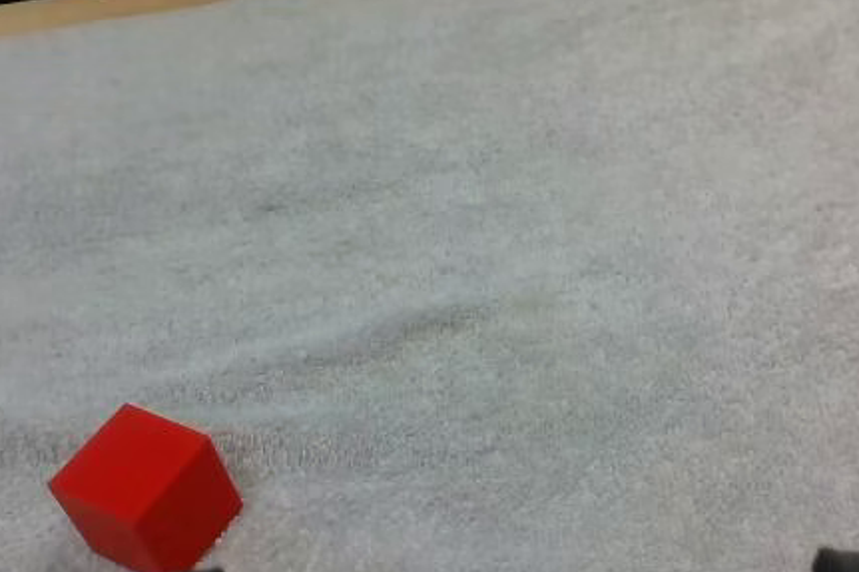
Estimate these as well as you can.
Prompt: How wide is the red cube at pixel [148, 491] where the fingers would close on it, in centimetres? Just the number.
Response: 5.1

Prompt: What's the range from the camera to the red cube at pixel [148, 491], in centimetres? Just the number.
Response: 37.6

